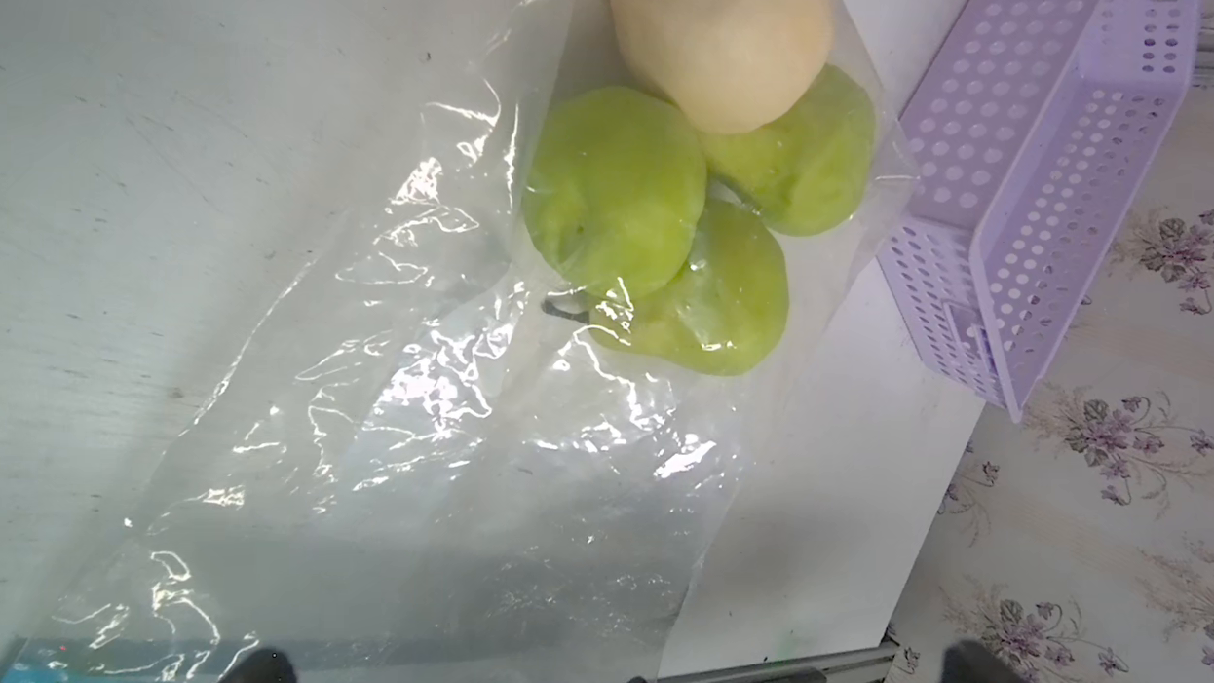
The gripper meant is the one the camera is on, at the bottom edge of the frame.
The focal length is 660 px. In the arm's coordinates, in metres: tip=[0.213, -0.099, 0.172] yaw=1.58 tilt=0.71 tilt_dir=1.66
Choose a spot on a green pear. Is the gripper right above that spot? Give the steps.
Green pear: pixel (796, 166)
Where the gripper would land: (287, 307)
Offset right in the picture ≈ 0.192 m
Offset up in the picture ≈ 0.024 m
Picture right, in the arm's axes = (cos(yaw), sin(yaw)) = (cos(1.58), sin(1.58)) = (-0.009, 1.000)
Picture up, in the arm's axes = (-sin(yaw), cos(yaw)) = (-1.000, -0.009)
Move = offset right × picture right + offset up × picture up = 0.192 × (-0.009, 1.000) + 0.024 × (-1.000, -0.009) = (-0.026, 0.192) m
Goal = tip + move = (0.213, -0.099) + (-0.026, 0.192) = (0.187, 0.093) m
Length of the move = √((-0.026)² + 0.192²) = 0.194 m
Lined up (within 0.02 m)? 0.194 ≥ 0.02, so no
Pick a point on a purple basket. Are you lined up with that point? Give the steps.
Purple basket: pixel (1049, 93)
Where the gripper would land: (287, 307)
Offset right in the picture ≈ 0.386 m
Offset up in the picture ≈ 0.039 m
Picture right, in the arm's axes = (cos(yaw), sin(yaw)) = (cos(1.58), sin(1.58)) = (-0.009, 1.000)
Picture up, in the arm's axes = (-sin(yaw), cos(yaw)) = (-1.000, -0.009)
Move = offset right × picture right + offset up × picture up = 0.386 × (-0.009, 1.000) + 0.039 × (-1.000, -0.009) = (-0.042, 0.386) m
Goal = tip + move = (0.213, -0.099) + (-0.042, 0.386) = (0.171, 0.287) m
Length of the move = √((-0.042)² + 0.386²) = 0.388 m
Lined up (within 0.02 m)? 0.388 ≥ 0.02, so no
